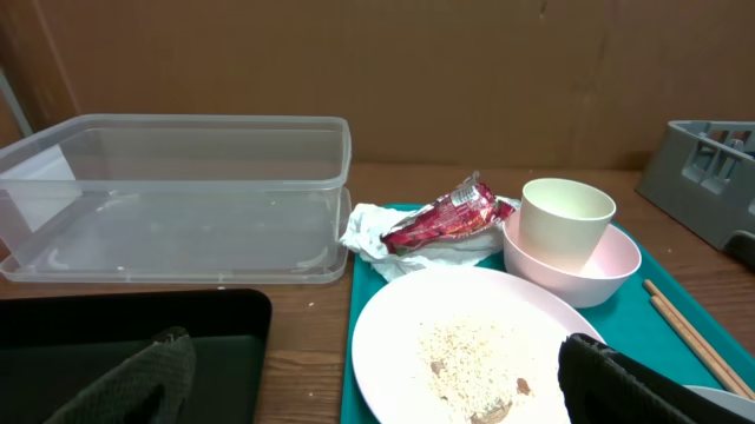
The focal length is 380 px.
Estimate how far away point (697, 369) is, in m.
0.289
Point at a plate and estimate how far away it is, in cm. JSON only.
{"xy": [439, 292], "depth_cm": 33.9}
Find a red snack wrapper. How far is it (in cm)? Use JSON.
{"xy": [465, 211], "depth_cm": 35.9}
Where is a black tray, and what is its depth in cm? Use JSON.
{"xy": [69, 336], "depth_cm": 28.5}
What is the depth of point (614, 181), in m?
0.587
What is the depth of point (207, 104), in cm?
56.6
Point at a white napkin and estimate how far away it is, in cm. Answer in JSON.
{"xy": [373, 218], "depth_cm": 38.9}
